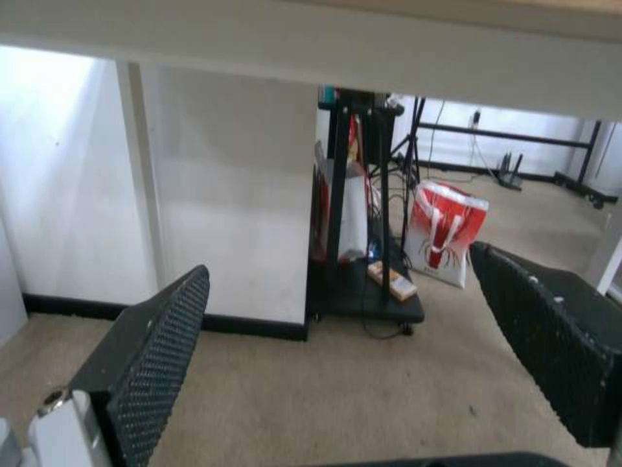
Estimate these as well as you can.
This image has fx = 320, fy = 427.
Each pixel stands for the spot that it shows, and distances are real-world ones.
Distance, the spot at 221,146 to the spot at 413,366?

76.6 cm

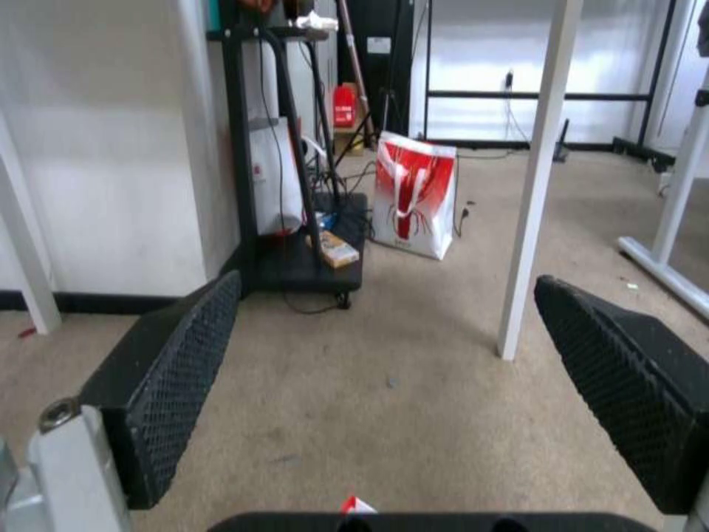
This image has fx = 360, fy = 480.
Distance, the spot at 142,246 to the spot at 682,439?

108.8 cm

